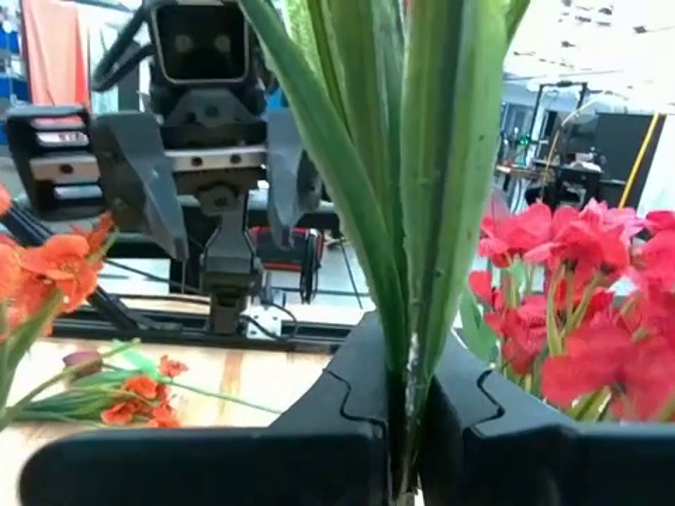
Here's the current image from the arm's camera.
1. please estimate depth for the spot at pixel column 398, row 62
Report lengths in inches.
2.9 inches
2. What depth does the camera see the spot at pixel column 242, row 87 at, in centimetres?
25.2 centimetres
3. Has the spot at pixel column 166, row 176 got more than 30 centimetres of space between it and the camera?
no
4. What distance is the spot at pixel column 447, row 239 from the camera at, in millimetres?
75 millimetres
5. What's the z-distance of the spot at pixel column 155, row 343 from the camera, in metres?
0.678 metres
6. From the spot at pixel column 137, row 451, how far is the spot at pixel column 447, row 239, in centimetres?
5.5 centimetres
